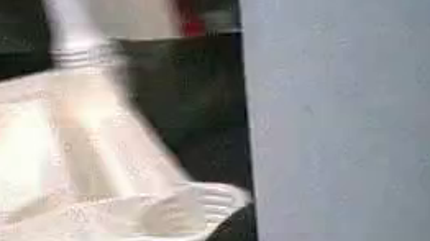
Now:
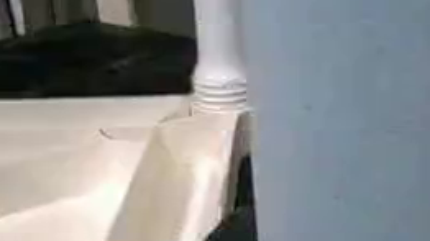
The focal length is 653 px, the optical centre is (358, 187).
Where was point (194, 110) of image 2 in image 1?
[63, 77]
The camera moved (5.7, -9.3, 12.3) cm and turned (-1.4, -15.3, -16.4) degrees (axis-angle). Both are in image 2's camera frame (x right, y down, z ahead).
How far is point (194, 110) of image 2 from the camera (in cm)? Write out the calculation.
Match in image 1: (63, 77)
Lens distortion: small
Corrected for the turn = (63, 77) rotated by (1.4, 15.3, 16.4) degrees = (292, 19)
Shift in x = 292 - 194 = 98 px
Pixels from centre = 292 - 358 = -66 px
Depth = (focal length · move right - pixels from centre · move ahead) / shift = (653 · 5.7 - (-66) · 12.3) / 98 = (3722.1 - (-811.8)) / 98 = 4533.9 / 98 = 46.3 cm
